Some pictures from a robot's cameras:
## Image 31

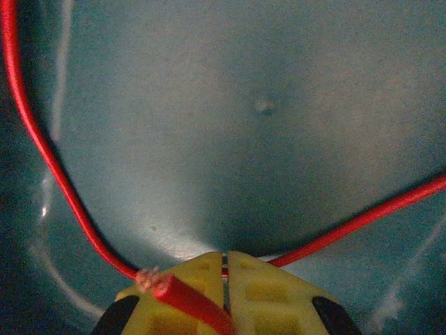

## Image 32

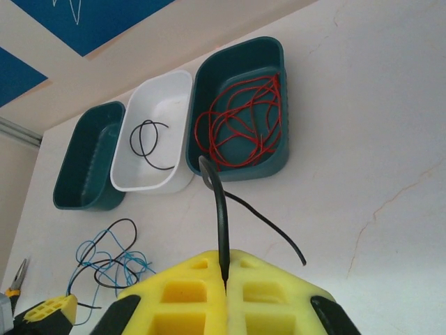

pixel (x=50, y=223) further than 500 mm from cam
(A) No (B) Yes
B

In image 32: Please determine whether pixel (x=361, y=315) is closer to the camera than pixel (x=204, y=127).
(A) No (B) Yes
B

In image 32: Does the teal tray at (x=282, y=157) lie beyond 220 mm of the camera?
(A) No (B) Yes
B

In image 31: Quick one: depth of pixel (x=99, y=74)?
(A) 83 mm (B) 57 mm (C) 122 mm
A

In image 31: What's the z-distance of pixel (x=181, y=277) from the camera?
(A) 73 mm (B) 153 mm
A

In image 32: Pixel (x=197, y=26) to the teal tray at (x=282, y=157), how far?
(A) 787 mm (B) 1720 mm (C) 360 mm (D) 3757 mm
C

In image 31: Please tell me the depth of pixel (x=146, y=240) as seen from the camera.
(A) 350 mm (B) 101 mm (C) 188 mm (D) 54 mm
B

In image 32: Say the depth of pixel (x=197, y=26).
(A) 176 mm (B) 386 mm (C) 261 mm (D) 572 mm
D

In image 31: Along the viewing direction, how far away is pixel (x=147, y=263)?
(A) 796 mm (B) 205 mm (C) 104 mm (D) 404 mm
C

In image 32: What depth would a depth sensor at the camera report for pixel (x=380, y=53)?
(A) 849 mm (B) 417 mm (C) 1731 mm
B

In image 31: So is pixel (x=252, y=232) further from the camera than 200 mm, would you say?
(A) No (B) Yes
A

